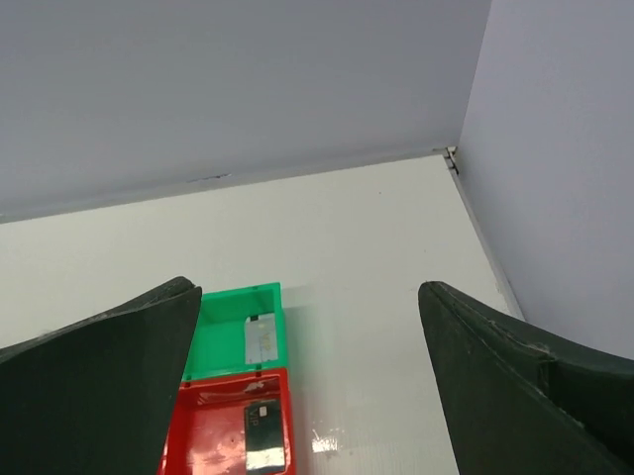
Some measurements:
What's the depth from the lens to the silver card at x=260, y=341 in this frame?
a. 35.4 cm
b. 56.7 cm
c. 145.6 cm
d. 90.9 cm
b
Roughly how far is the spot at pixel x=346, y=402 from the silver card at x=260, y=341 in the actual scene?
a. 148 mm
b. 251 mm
a
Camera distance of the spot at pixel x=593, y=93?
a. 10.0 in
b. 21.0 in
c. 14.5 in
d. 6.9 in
c
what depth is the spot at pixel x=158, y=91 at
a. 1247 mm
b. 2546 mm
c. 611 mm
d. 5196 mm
c
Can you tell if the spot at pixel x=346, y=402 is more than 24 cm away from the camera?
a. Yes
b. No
a
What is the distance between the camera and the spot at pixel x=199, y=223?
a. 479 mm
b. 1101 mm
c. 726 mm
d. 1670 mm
c
